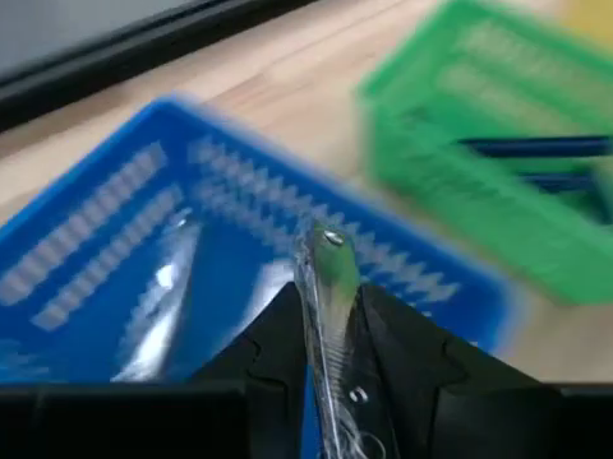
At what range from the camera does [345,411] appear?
0.084 metres

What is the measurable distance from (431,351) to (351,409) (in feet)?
0.083

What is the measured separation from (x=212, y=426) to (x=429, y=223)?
193 mm

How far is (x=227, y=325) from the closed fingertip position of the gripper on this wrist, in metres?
0.079

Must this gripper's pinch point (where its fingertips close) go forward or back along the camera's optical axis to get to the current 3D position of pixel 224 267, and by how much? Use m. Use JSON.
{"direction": "forward", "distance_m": 0.076}

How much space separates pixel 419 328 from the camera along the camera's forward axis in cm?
7.7

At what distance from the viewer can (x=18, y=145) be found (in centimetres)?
21.0

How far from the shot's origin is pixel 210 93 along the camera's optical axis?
0.242 metres

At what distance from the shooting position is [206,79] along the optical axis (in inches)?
9.73

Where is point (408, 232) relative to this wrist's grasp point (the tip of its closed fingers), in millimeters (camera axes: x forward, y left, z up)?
(32, -27, 19)

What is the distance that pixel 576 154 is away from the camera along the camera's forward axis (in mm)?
222

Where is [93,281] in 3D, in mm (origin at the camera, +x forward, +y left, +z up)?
(169, 88, -21)

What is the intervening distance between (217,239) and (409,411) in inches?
5.45

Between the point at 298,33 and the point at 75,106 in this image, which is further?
the point at 298,33

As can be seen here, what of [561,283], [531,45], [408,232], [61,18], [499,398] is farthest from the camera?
[61,18]

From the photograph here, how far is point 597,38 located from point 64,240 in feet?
1.069

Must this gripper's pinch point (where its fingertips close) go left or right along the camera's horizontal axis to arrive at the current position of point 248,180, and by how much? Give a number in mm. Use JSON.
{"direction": "left", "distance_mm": 31}

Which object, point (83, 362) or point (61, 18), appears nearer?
point (83, 362)

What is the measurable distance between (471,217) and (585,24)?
0.608 feet

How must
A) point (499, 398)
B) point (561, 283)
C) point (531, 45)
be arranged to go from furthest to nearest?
point (531, 45) → point (561, 283) → point (499, 398)

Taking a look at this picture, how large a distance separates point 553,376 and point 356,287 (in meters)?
0.134

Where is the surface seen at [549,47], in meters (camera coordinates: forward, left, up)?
(0.218, -0.127, 0.095)

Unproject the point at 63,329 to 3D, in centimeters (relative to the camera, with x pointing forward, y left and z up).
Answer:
(16.1, 9.7, -4.0)

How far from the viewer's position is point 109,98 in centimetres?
23.1

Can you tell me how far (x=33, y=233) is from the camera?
0.137 metres

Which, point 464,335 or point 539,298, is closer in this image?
point 464,335

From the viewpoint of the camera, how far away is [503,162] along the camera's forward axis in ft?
0.753
